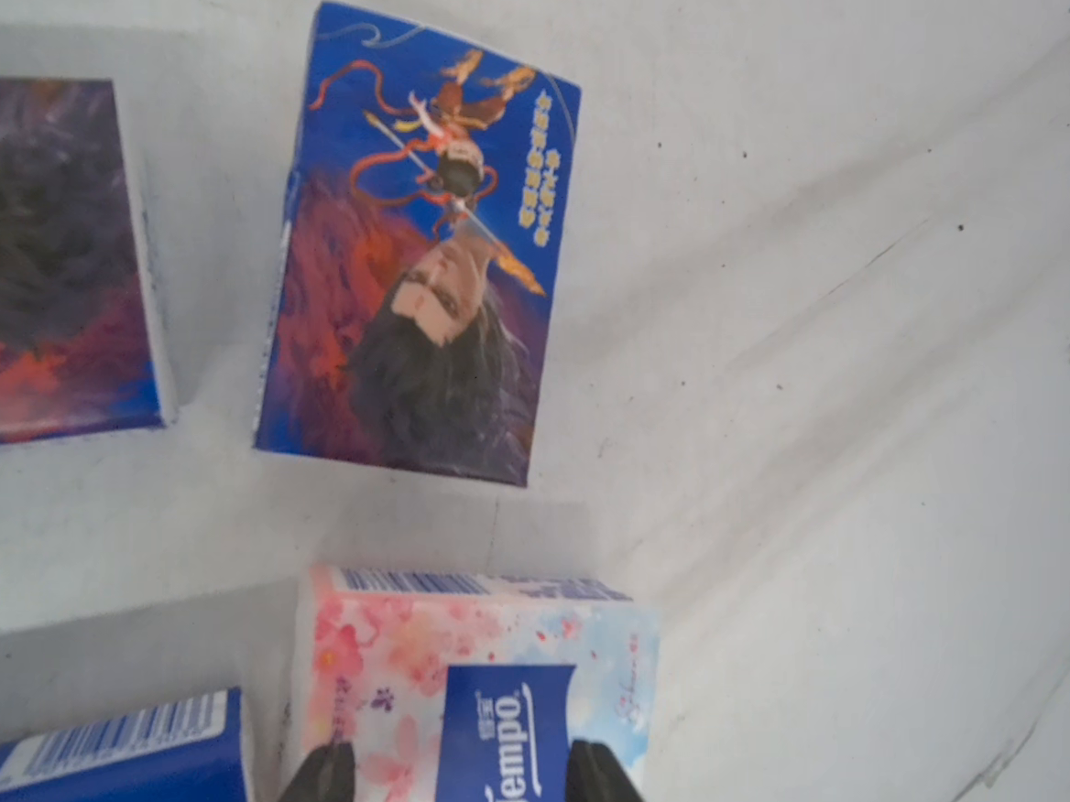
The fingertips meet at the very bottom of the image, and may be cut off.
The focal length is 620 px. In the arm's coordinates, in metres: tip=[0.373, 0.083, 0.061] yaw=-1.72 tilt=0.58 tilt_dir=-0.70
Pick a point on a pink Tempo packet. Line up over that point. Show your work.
Pink Tempo packet: at (461, 631)
Spot straight below the gripper: (437, 732)
Gap right in the picture ≈ 0.005 m
Gap up in the picture ≈ 0.016 m
Picture right, in the arm's axes = (cos(yaw), sin(yaw)) = (cos(-1.72), sin(-1.72)) = (-0.149, -0.989)
Picture up, in the arm's axes = (-sin(yaw), cos(yaw)) = (0.989, -0.149)
Move = gap right × picture right + gap up × picture up = 0.005 × (-0.149, -0.989) + 0.016 × (0.989, -0.149) = (0.015, -0.007) m
New position = tip + move = (0.373, 0.083) + (0.015, -0.007) = (0.388, 0.076) m
Distance to move = √(0.015² + (-0.007)²) = 0.017 m
Lined up before moving (within 0.02 m)? 0.017 < 0.02, so yes
